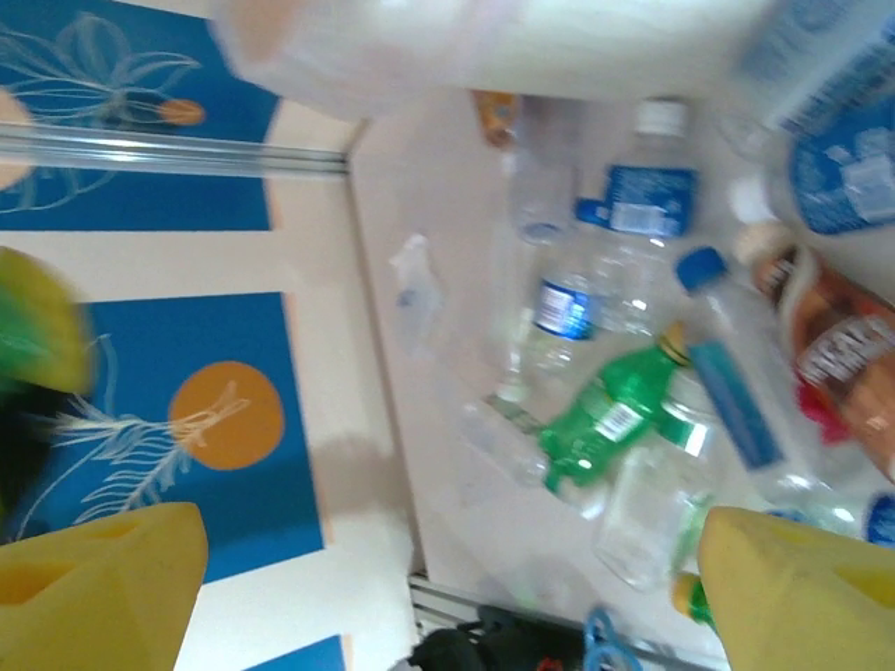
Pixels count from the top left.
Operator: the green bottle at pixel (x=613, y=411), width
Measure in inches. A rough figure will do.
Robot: 2 in
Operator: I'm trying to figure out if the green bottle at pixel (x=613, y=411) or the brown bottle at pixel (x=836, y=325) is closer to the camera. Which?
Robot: the brown bottle
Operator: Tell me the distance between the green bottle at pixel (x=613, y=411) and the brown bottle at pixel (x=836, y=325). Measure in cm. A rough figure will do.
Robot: 16 cm
